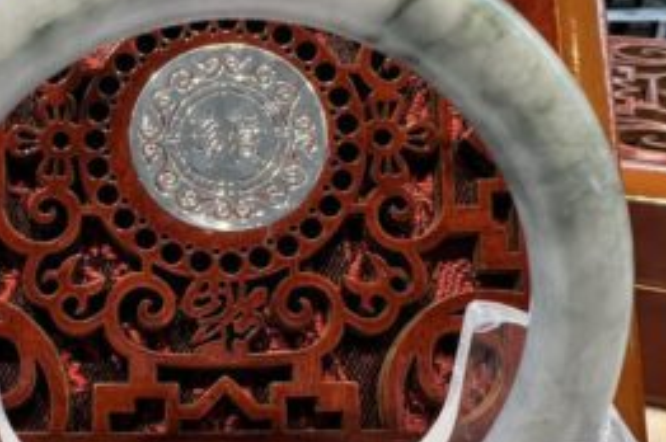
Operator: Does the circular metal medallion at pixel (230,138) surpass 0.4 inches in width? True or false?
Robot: true
